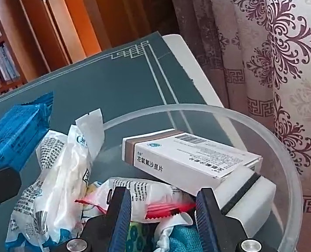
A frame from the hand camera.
Input: Can you measure the white medicine box at x=191, y=160 to the red-and-white sachet at x=152, y=195? Measure in mm.
Output: I get 36 mm.
Input: Can you measure the white plastic bag at x=60, y=191 to the white sponge block at x=252, y=199? Measure in mm.
Output: I get 133 mm.
Input: Can you measure the surface at x=18, y=250 to the surface at x=258, y=199? Measure in mm.
Output: I get 179 mm.
Input: Can you measure the surface at x=182, y=191 to the surface at x=149, y=90? Measure in mm.
Output: I get 236 mm.
Input: Can you measure the surface at x=268, y=76 to the surface at x=135, y=33? Measure in mm.
Output: I get 405 mm.
Input: Pick the farther one: the surface at x=18, y=250 or the white sponge block at x=252, y=199.
Output: That would be the surface at x=18, y=250.
Input: i need the depth for the surface at x=258, y=199
Measure in mm.
Output: Around 144 mm.
Input: What is the depth separation between the red-and-white sachet at x=152, y=195 and the surface at x=268, y=76, the farther of the two? Measure in mm.
Output: Close to 408 mm.
